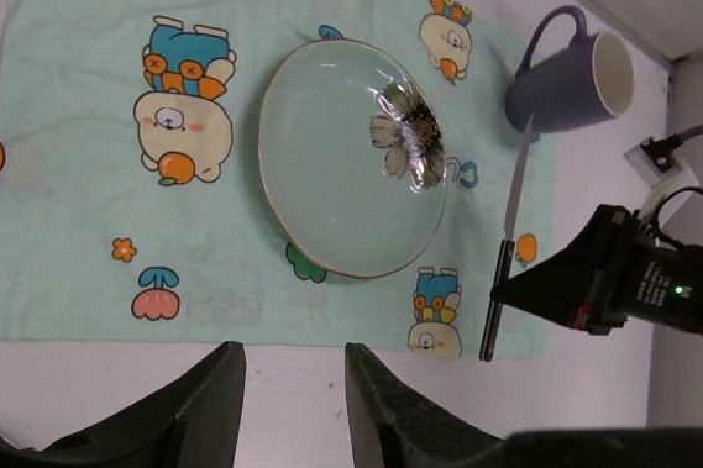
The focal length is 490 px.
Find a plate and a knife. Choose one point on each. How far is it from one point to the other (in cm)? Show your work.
Plate: at (350, 136), depth ~ 41.7 cm
Knife: at (507, 247), depth ~ 44.8 cm
Offset in the image plane ~ 17.5 cm
Depth offset = 44.8 - 41.7 = 3.1 cm
Total distance = sqrt(offset in the image plane**2 + depth offset**2) = sqrt(17.5**2 + 3.1**2) = 17.8 cm
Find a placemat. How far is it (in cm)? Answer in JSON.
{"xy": [130, 232], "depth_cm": 32.6}
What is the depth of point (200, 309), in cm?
35.3
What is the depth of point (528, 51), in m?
0.503
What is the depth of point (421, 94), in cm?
44.2
